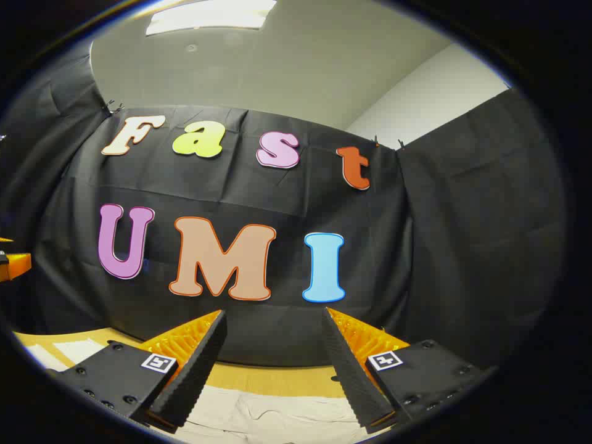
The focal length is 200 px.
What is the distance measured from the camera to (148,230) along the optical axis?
563 mm

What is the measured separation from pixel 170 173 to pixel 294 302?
2.373ft

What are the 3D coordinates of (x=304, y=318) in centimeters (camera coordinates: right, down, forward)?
(3.9, 39.1, 63.2)

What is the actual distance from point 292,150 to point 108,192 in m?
0.814

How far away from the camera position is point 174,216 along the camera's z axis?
612 millimetres

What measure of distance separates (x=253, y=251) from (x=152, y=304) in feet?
1.518

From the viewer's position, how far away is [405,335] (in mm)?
719

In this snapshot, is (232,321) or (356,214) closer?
(232,321)

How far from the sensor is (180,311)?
1.870 ft

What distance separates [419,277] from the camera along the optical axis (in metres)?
0.796

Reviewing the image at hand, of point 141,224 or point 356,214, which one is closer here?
point 141,224

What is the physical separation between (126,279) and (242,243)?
1.568ft

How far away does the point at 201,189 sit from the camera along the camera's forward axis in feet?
2.164

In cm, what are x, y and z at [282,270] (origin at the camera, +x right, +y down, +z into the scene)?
(-4.4, 19.4, 67.5)

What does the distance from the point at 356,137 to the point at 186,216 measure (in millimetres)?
919

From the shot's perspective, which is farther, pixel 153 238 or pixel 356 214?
pixel 356 214

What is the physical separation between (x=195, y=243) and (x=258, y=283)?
269 mm

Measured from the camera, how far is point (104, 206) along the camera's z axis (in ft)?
1.609

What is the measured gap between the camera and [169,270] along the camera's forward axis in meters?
0.578

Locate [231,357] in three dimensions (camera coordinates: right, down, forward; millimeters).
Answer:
(-227, 586, 554)

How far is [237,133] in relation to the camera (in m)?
0.750
